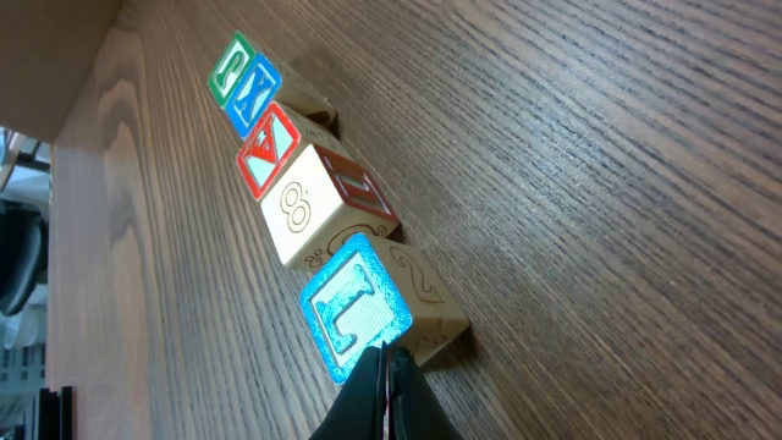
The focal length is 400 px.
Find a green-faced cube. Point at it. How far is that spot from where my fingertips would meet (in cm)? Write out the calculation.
Where the fingertips would meet: pixel (386, 364), depth: about 9.5 cm
Green-faced cube: pixel (226, 73), depth: about 17.9 cm
Forward = object depth - fingertip depth = 17.9 - 9.5 = 8.4 cm
Right of the fingertips: about -7.3 cm
Down from the fingertips: about -10.1 cm
Straight-line distance = sqrt(forward^2 + right^2 + down^2) = sqrt(8.4^2 + (-7.3)^2 + (-10.1)^2) = 15.0 cm
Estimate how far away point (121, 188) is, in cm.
32.1
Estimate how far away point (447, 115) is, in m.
0.136
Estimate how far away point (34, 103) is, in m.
0.495
